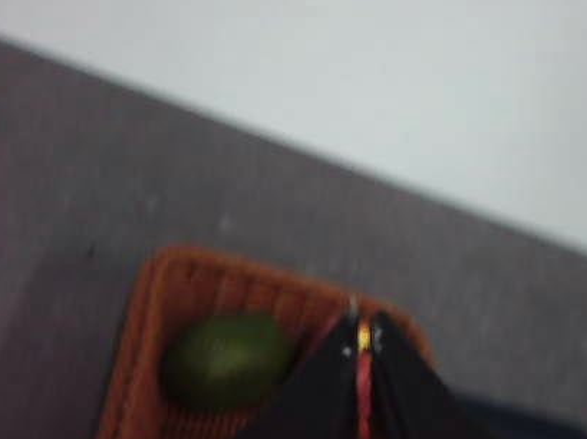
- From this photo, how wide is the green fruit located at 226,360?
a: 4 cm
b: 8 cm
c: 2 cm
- b: 8 cm
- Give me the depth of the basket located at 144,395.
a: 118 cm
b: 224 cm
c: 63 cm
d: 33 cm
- d: 33 cm
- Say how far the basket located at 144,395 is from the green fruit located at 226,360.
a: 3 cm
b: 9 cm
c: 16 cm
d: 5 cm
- d: 5 cm
